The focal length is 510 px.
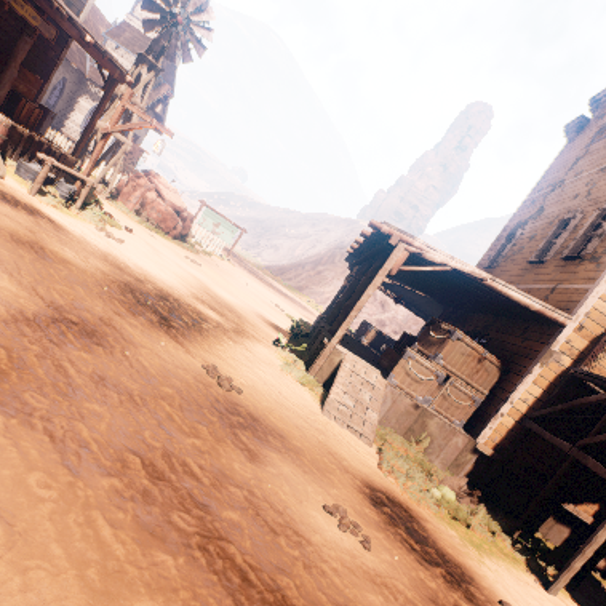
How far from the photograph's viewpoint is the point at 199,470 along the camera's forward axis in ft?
13.3

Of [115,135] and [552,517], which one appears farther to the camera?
[115,135]

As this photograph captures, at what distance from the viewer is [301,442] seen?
21.9 feet

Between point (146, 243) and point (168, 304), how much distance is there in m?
6.96

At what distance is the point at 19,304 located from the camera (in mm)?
5022

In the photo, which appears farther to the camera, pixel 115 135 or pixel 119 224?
pixel 115 135

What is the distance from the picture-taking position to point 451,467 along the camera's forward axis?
11.2 metres

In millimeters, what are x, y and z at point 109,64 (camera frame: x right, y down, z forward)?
(-5186, -6209, 14051)

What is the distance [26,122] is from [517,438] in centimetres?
1436

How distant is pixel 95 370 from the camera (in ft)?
15.3

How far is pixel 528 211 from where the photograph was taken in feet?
63.7

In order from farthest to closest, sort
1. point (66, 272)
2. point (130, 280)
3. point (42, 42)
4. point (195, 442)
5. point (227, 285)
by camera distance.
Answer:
point (227, 285) > point (42, 42) > point (130, 280) > point (66, 272) > point (195, 442)

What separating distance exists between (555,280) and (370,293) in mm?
5255

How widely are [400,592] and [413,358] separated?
7.16 meters

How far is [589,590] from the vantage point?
9.35 metres

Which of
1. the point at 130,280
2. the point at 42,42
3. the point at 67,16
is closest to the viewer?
the point at 130,280

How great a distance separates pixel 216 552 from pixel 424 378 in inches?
339

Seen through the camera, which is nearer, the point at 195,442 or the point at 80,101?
the point at 195,442

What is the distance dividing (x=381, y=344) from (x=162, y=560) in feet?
71.0

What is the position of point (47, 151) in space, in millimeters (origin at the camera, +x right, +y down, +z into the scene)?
(-7122, -4118, 14257)

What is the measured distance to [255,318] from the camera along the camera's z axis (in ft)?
50.4

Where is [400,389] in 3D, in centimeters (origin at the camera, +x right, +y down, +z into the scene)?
(210, 195, 1123)

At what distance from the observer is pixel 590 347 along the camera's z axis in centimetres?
1109
